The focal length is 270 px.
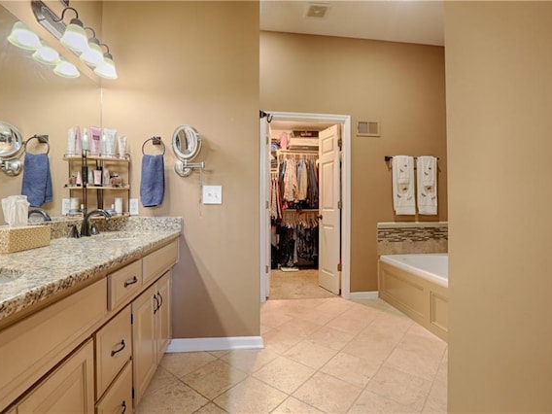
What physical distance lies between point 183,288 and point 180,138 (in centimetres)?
112

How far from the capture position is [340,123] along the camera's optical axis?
10.5 ft

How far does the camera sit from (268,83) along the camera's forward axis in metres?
3.04

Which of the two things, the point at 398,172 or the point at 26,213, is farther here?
the point at 398,172

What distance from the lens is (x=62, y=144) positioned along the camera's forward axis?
5.43ft

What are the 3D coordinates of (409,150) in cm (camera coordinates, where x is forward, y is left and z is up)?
(326, -165, 70)

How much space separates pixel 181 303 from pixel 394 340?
1722 millimetres

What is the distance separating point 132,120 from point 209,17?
978 millimetres

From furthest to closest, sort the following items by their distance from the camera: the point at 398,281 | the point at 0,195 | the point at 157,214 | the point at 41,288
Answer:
the point at 398,281, the point at 157,214, the point at 0,195, the point at 41,288

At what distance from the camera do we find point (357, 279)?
318cm

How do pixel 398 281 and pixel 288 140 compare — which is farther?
pixel 288 140

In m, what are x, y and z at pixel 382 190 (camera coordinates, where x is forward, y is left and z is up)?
(3.22, -1.30, 0.20)

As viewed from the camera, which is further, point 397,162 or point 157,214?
point 397,162

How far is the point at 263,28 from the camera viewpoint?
2967 millimetres

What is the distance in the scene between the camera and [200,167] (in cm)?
203

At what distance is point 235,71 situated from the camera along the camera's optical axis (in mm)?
2054

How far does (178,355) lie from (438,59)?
4.23 meters

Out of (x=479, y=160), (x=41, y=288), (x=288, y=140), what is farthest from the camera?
(x=288, y=140)

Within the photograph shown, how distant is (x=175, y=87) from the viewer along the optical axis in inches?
80.6

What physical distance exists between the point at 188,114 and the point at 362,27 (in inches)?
88.9

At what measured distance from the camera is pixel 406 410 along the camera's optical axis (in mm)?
1406

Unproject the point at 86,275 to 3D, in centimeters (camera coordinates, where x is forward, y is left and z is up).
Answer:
(82, 57, -21)

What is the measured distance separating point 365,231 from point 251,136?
1.90 meters
